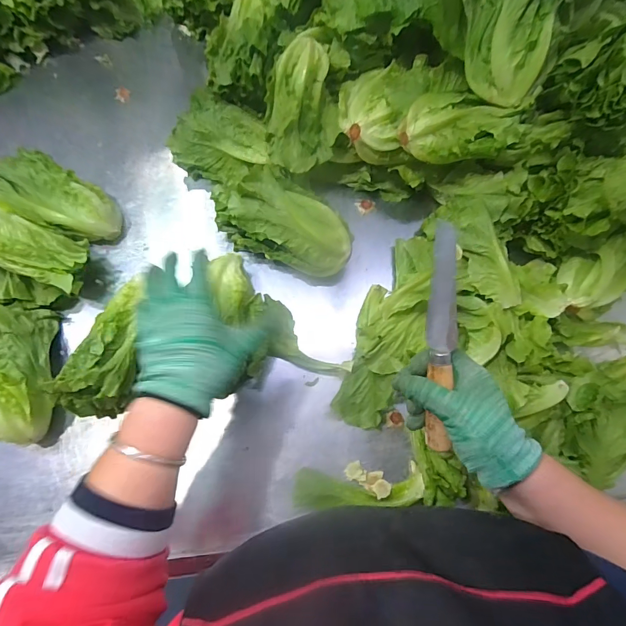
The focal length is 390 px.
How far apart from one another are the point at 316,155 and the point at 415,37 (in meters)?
0.195

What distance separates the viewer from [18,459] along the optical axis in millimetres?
453

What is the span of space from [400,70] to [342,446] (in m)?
0.484

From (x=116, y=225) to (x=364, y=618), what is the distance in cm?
52.5

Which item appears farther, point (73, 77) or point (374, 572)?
point (73, 77)

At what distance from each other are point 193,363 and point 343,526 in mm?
168

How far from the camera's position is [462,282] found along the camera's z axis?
1.512ft

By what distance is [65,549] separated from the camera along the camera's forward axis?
0.255 meters

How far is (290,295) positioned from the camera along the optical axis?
833 mm

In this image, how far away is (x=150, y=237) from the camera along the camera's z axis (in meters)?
0.553

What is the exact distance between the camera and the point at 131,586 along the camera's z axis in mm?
265

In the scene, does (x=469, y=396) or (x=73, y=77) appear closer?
(x=469, y=396)

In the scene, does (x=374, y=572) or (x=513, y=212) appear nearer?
(x=374, y=572)

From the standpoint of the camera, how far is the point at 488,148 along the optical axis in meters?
0.455

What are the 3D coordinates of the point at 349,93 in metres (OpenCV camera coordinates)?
(0.049, -0.296, 0.522)

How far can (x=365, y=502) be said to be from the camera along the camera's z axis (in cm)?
43.0

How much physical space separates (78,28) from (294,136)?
1.508ft

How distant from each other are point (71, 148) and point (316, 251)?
0.424 metres

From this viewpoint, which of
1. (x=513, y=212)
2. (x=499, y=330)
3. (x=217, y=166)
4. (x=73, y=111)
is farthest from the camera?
(x=73, y=111)

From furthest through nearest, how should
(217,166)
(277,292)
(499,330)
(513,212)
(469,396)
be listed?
(277,292), (217,166), (513,212), (499,330), (469,396)

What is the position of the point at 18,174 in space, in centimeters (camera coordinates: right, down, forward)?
(-37.6, -17.7, 49.5)

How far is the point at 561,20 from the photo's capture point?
0.448m

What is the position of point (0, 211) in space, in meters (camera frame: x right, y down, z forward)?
(-0.365, -0.119, 0.452)
